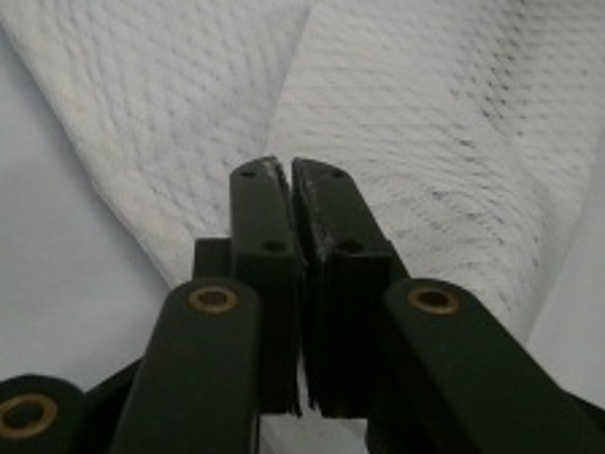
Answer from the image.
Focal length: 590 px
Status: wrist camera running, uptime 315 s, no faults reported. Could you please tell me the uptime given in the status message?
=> 315 s
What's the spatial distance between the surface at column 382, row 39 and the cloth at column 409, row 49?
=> ~1.0 centimetres
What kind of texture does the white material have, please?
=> A mesh-like, textured weave
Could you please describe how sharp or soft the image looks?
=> The image looks rather soft and low in resolution, with fine details slightly blurred.
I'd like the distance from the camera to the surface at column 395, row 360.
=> About 7.3 centimetres.
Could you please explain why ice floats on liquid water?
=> Ice floats because water expands as it freezes, making ice less dense than liquid water.
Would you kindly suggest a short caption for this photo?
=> Black gripper above white mesh fabric
